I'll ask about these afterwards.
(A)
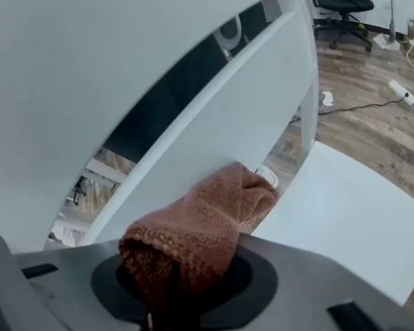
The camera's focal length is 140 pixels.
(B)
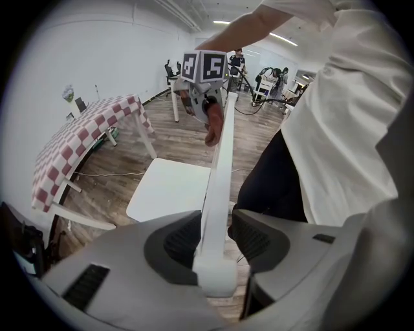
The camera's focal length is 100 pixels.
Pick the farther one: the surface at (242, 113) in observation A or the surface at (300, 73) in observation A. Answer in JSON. {"estimate": "surface at (300, 73) in observation A"}
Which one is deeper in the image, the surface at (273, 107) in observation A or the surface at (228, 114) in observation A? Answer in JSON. {"estimate": "surface at (273, 107) in observation A"}
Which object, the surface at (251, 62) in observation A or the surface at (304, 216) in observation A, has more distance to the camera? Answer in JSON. {"estimate": "surface at (304, 216) in observation A"}
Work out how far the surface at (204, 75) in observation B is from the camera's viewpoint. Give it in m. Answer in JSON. {"estimate_m": 0.142}
